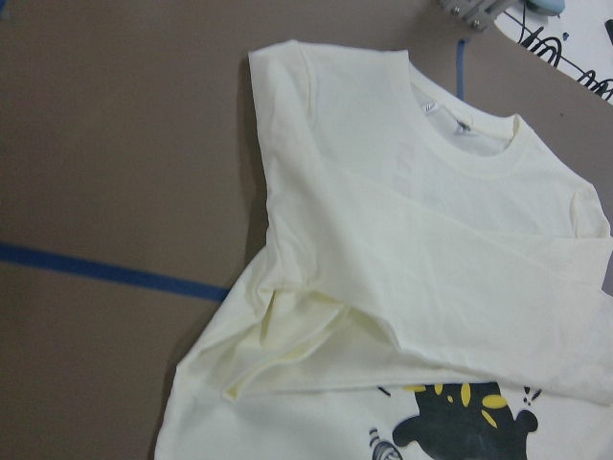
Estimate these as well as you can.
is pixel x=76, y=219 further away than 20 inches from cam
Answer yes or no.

No

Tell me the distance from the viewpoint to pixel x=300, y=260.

About 12.4 inches

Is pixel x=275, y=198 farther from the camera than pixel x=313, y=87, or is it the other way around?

Pixel x=313, y=87

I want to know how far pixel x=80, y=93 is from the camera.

About 11.3 inches

